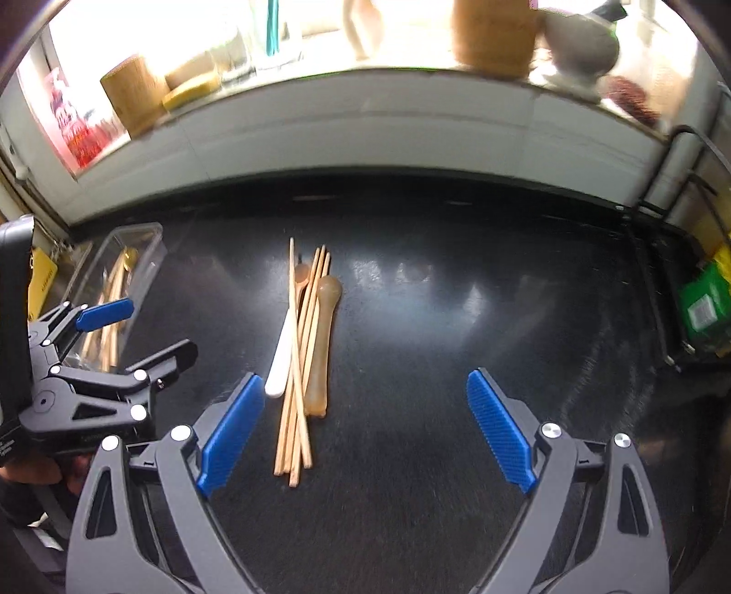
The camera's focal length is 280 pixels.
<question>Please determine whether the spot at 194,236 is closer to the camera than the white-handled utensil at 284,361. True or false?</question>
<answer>false</answer>
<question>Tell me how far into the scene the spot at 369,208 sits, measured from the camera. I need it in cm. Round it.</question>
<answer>The spot at 369,208 sits 35 cm from the camera.</answer>
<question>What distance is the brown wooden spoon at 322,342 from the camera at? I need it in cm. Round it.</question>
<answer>The distance from the camera to the brown wooden spoon at 322,342 is 26 cm.</answer>
